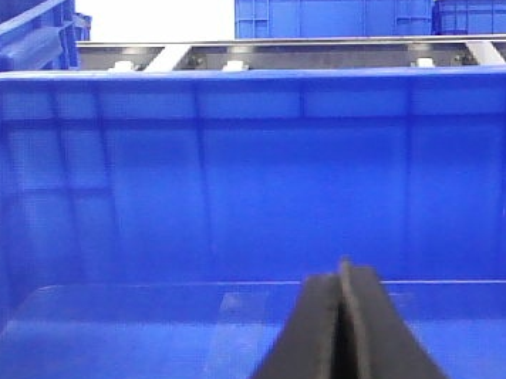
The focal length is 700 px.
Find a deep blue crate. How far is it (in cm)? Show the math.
Location: (395, 6)
Edges: (235, 10), (431, 7)
Size in pixels = sqrt((431 - 235)**2 + (10 - 7)**2) = 196 px
Physical size ~ 42.9 cm
Depth = focal length * physical size / size in pixels = 700 * 42.9 / 196 = 153.2 cm
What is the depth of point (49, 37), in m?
0.688
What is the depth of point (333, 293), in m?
0.103
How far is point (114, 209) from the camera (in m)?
0.489
